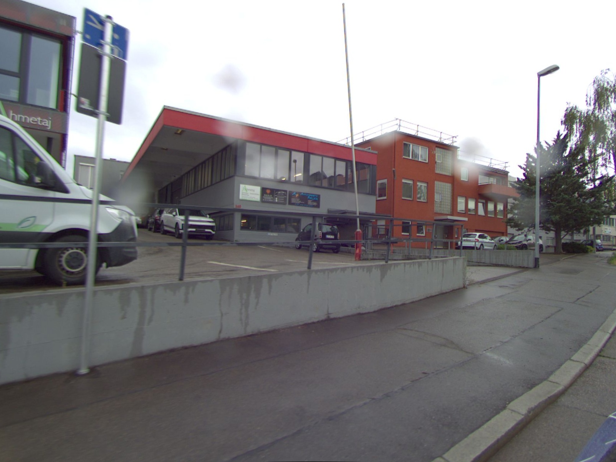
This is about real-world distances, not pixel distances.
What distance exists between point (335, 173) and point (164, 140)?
12.7 meters

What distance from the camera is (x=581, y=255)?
24.0 m

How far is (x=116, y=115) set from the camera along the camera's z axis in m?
3.72

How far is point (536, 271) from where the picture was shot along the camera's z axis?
47.5 ft

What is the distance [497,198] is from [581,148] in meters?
17.3

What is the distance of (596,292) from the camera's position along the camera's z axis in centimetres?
969

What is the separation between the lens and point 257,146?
24.0 meters

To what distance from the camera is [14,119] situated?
5042mm

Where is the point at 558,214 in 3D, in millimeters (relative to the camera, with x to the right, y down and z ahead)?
(17012, -1087, 25610)

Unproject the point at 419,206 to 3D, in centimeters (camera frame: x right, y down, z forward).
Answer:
(958, -206, 3264)

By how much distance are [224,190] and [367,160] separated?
967cm

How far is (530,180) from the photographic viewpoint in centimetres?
2795

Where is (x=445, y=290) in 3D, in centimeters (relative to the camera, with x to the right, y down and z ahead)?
(313, 130, 864)

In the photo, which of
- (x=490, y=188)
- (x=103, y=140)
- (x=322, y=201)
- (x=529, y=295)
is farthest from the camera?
(x=490, y=188)

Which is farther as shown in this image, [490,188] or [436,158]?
[490,188]

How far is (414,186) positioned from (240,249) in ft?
69.0

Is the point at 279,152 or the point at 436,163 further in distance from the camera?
the point at 436,163

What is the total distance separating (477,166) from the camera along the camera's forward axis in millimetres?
41503

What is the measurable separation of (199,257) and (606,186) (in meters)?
28.4

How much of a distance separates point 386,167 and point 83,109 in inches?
1200

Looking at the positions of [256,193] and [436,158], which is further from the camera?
[436,158]

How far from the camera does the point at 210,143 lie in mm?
24761

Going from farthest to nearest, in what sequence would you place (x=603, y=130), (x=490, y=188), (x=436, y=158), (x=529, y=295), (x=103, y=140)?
(x=490, y=188)
(x=436, y=158)
(x=603, y=130)
(x=529, y=295)
(x=103, y=140)
